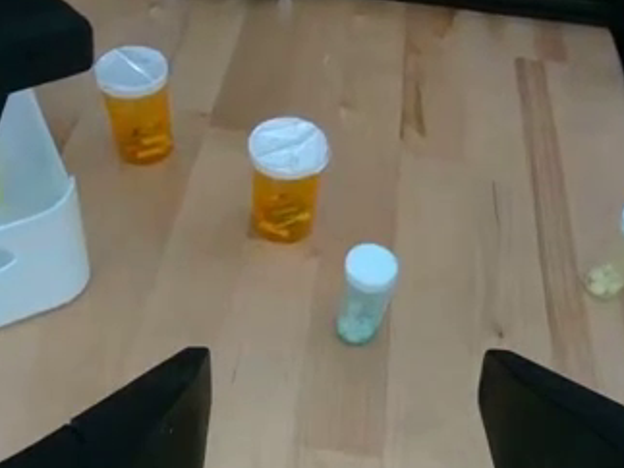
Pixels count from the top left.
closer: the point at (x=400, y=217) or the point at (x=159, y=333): The point at (x=159, y=333).
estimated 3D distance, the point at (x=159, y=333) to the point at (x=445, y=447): 0.167 m.
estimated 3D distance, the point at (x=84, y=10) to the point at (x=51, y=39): 0.338 m.
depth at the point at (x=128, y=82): 0.388 m.
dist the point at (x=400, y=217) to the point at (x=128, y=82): 0.194 m.
